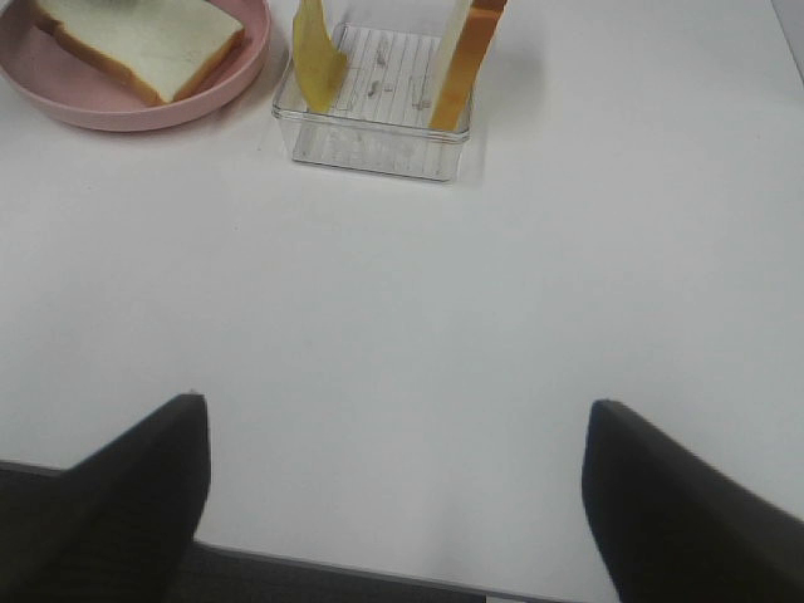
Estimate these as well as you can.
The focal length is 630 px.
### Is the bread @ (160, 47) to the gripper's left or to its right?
left

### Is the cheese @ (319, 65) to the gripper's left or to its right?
left

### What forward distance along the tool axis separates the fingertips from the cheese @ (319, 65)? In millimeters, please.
approximately 396 mm

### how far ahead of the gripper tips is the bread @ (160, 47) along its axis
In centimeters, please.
approximately 40.3 cm

